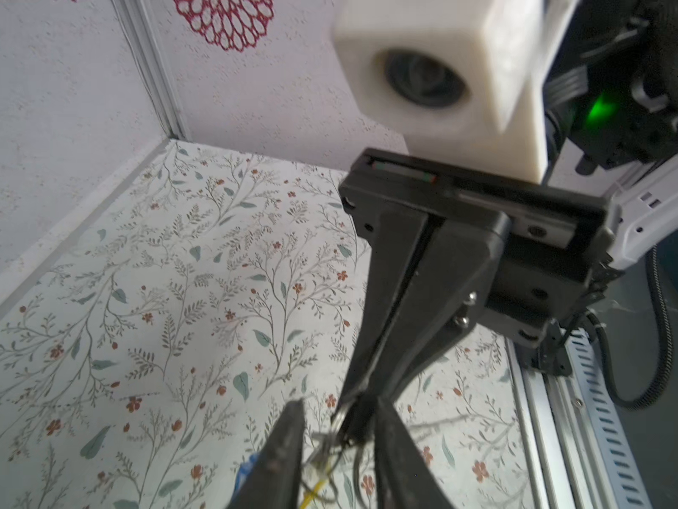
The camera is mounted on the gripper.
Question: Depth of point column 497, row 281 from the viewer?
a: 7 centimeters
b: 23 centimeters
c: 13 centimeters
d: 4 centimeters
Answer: c

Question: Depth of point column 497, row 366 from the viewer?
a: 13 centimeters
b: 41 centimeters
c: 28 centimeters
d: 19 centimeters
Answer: b

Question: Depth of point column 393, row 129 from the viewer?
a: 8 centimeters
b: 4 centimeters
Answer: a

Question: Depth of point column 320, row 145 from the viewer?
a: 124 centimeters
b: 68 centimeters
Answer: b

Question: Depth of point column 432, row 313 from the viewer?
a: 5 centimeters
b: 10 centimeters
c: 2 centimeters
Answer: b

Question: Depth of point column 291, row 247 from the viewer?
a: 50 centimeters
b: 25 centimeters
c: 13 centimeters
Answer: a

